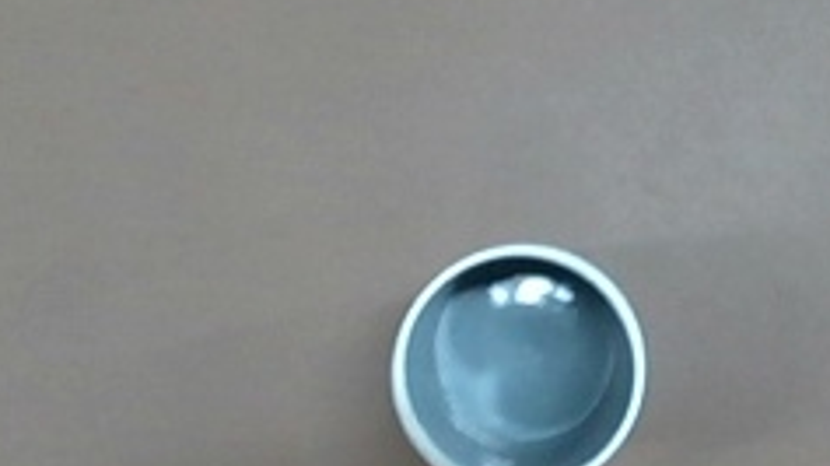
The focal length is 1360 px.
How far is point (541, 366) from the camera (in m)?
0.50
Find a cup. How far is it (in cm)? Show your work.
Location: (516, 376)
Opposite edges: (430, 460), (609, 282)
Span in pixels = sqrt((609 - 430)**2 + (460 - 282)**2) = 252 px
Physical span ~ 8.6 cm
Distance from the camera = focal length * physical span / span in pixels = 1360 * 8.6 / 252 = 46.4 cm
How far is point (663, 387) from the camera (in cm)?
54.5
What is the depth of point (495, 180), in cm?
53.7
